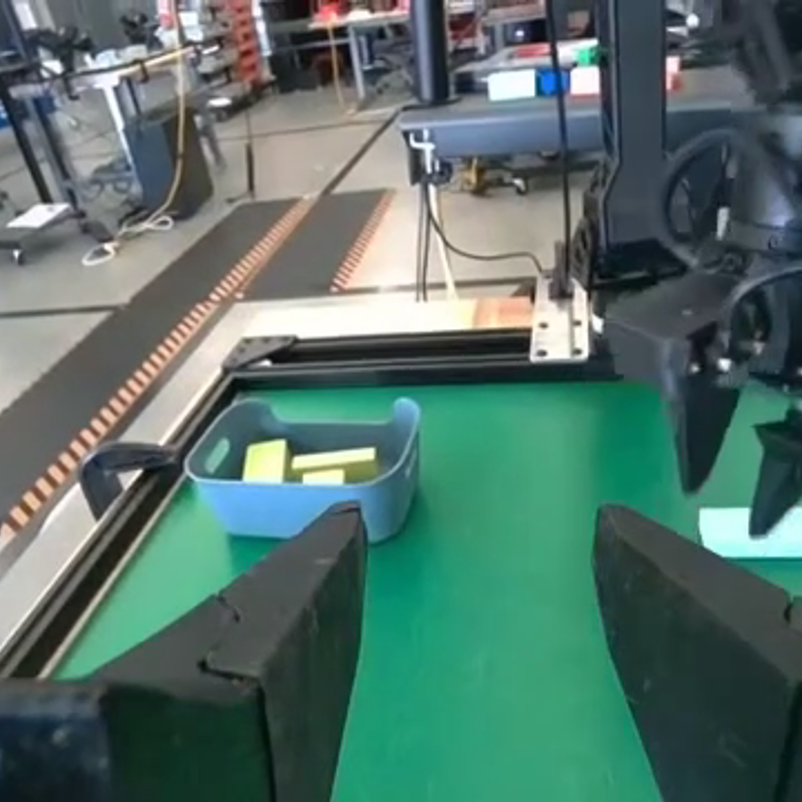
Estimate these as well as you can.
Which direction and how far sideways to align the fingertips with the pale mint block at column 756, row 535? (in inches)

right by 6.4 in

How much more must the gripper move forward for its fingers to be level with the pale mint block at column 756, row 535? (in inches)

8.8 in

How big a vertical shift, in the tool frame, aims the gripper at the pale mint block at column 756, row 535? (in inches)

down by 5.1 in

